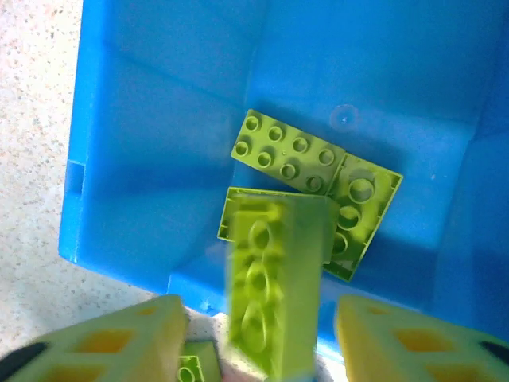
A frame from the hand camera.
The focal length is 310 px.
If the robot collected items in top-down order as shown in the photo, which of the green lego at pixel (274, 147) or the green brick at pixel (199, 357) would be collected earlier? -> The green lego
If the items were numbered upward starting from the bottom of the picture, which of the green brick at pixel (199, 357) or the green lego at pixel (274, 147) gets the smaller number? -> The green brick
